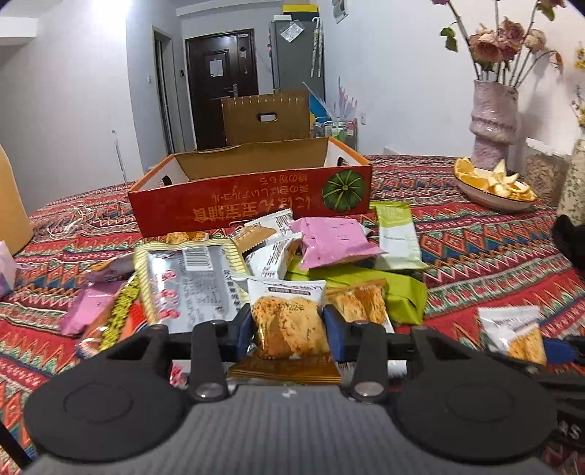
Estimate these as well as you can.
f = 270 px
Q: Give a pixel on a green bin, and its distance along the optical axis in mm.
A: I can't find the green bin in this picture.
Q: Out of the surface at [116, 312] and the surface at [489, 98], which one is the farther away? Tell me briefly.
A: The surface at [489, 98].
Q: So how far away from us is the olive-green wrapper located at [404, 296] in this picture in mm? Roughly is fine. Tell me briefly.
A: The camera is 199 millimeters from the olive-green wrapper located at [404, 296].
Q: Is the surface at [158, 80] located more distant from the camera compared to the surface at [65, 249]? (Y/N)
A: Y
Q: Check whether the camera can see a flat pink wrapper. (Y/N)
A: Y
